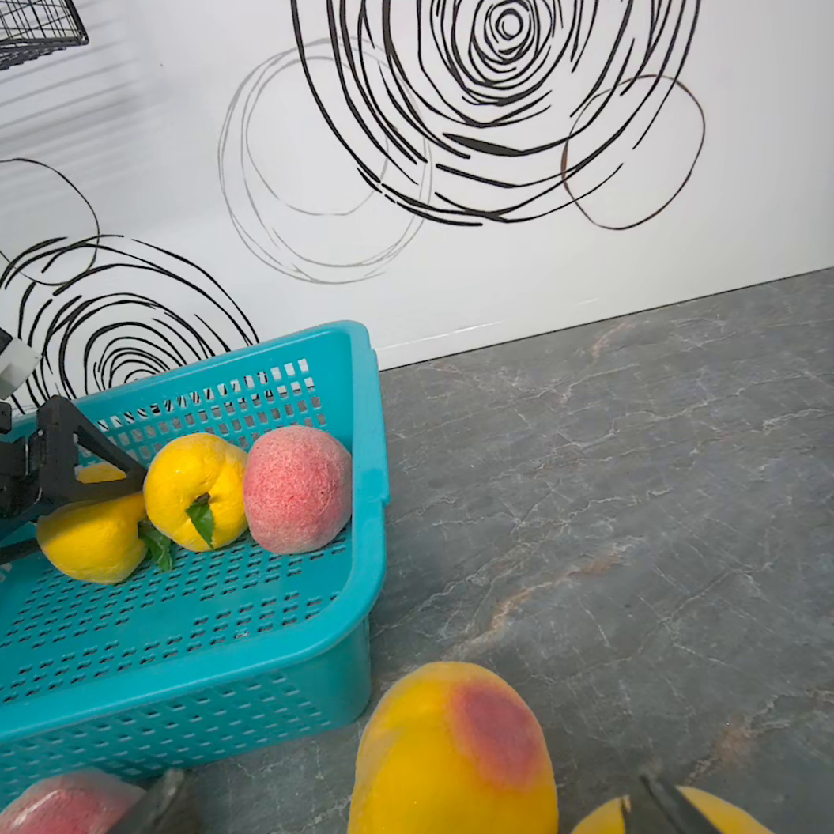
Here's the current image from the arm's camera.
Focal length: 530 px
> How far is the pink peach at [296, 490] laterally from where the fingertips are?
Probably 7.4 centimetres to the left.
> How far is the blushed yellow peach at [450, 785] laterally from where the fingertips are?
Probably 1.0 centimetres to the right.
> From the tips of the fingers, how far forward along the approach axis is the pink peach at [296, 490]?
Around 21.2 centimetres forward.
> How far ahead of the fingertips, along the gripper's axis, is the blushed yellow peach at [450, 785]?
Looks like 3.9 centimetres.
